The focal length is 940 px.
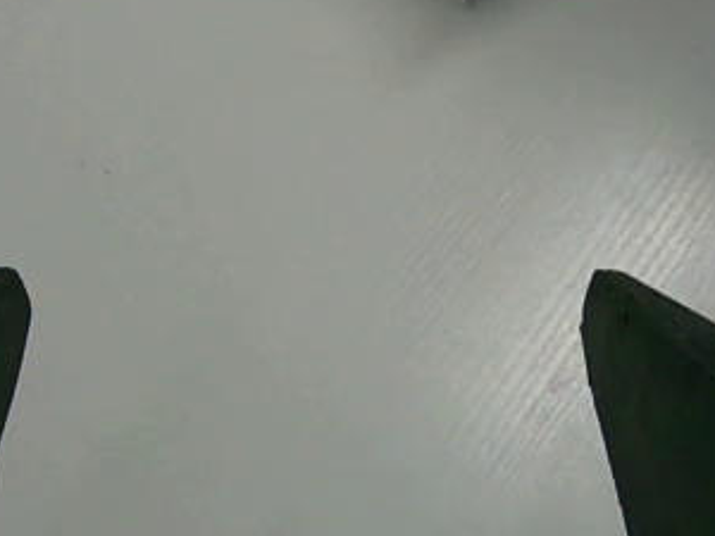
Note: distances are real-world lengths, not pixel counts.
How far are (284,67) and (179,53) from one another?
0.187ft

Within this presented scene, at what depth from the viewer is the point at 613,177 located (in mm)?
421

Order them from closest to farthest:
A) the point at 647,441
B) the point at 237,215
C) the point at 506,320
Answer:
the point at 647,441
the point at 506,320
the point at 237,215

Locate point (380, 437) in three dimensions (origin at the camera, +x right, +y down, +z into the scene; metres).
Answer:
(0.010, 0.071, 0.405)

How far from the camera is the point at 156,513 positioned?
410 mm

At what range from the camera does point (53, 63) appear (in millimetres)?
480

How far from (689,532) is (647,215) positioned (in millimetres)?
322

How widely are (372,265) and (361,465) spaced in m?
0.088

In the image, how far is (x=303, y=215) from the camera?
43.7 centimetres

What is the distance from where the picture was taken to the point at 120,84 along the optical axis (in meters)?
0.471

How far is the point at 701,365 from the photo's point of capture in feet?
0.340

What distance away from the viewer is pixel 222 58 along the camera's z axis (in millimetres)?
466

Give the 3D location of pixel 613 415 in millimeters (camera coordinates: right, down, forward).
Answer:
(37, 21, 137)

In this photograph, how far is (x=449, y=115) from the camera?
440 millimetres

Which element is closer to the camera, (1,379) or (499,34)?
(1,379)

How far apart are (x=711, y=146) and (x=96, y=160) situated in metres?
0.293

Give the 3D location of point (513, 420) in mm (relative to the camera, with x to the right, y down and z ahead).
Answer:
(65, 63, 399)

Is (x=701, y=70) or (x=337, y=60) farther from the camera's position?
(x=337, y=60)

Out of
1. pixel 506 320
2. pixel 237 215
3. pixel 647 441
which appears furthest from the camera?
pixel 237 215

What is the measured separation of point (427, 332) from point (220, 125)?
146 mm

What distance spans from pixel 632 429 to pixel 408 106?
0.331 meters

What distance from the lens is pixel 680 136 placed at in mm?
421
